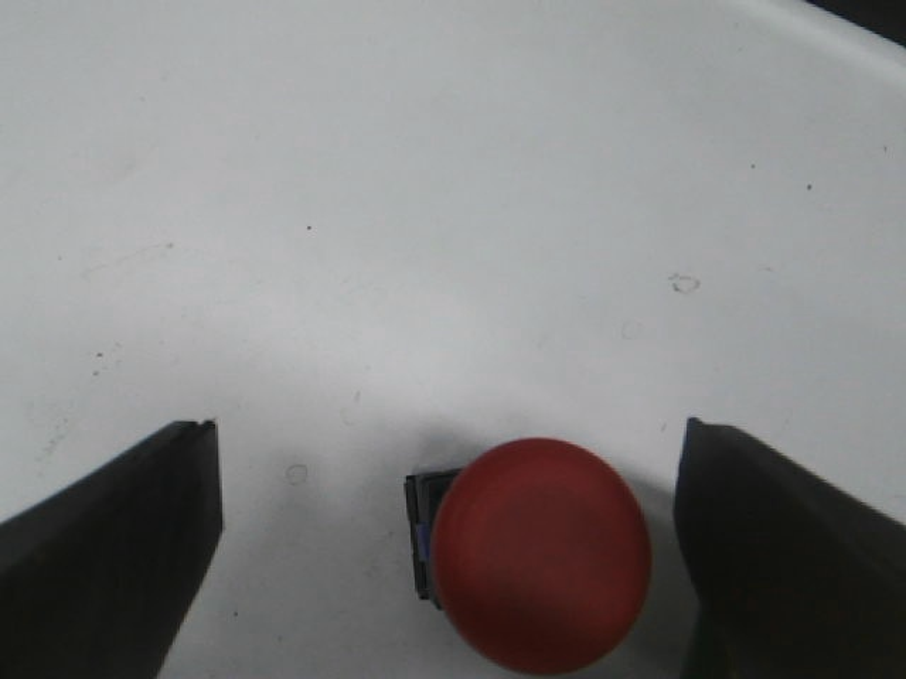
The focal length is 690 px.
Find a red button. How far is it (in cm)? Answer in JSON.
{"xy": [540, 538], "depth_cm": 12.2}
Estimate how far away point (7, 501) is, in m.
0.178
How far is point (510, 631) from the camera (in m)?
0.117
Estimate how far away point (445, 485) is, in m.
0.158
